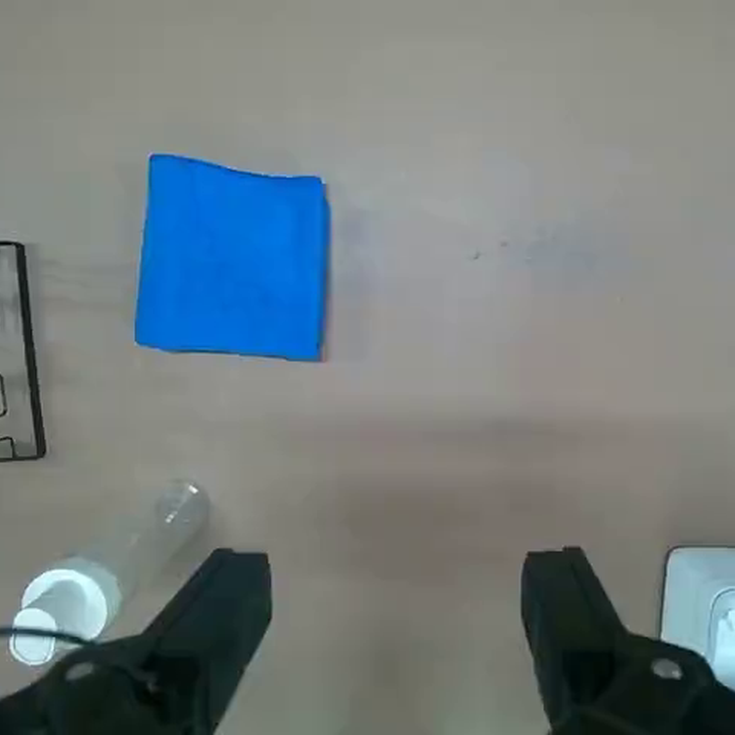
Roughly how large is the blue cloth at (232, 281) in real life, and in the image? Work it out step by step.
Actual size ~ 18.3 cm
Endpoints: (227, 352), (242, 171)
Apparent size = sqrt((242 - 227)**2 + (352 - 171)**2) = 182 px
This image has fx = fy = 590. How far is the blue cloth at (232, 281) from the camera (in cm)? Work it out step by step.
Depth = focal length * actual size / apparent size = 590 * 18.3 / 182 = 59.3 cm
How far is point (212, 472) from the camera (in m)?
0.645
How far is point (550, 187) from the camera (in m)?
0.621
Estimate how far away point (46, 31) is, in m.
0.589
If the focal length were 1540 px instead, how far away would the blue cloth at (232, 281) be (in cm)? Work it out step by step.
Depth = focal length * actual size / apparent size = 1540 * 18.3 / 182 = 154.8 cm
